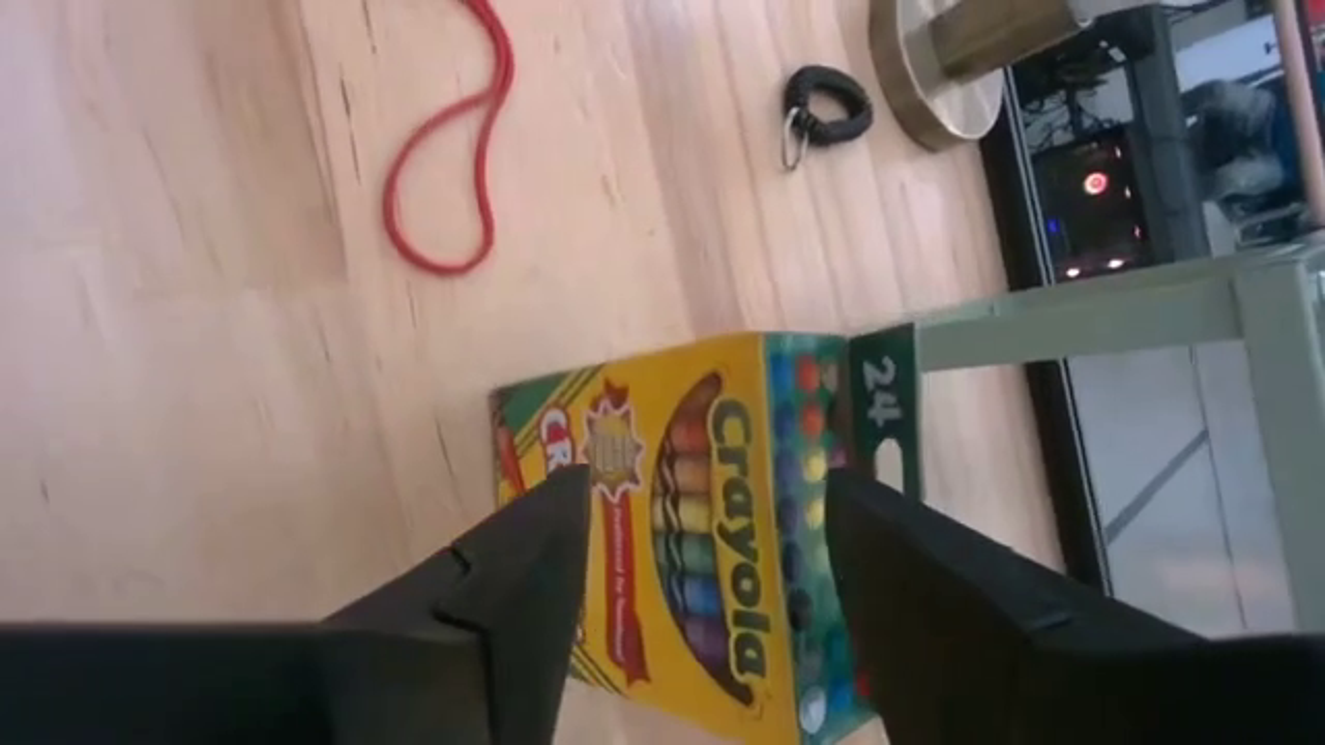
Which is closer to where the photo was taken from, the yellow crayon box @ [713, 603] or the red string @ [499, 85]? The yellow crayon box is nearer.
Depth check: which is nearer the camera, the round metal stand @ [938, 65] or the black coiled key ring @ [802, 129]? The black coiled key ring is nearer the lens.
